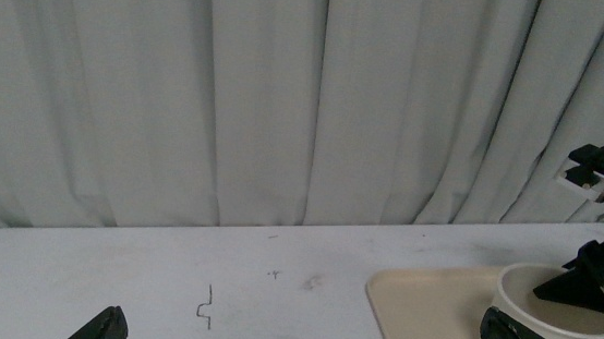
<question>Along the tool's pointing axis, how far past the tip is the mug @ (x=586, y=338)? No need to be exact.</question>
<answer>15 cm.</answer>
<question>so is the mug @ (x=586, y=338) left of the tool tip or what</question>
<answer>No.</answer>
